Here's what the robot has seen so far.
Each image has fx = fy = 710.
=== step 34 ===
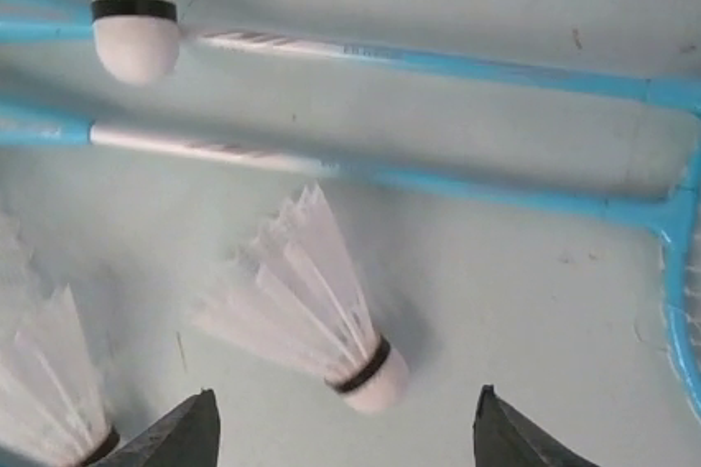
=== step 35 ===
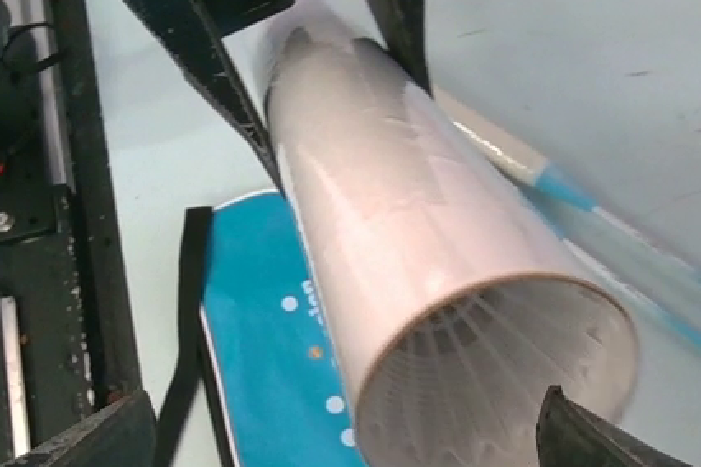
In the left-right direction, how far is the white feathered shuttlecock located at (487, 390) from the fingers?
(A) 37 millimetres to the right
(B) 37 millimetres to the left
A

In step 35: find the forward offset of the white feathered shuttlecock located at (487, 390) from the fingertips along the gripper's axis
22 millimetres.

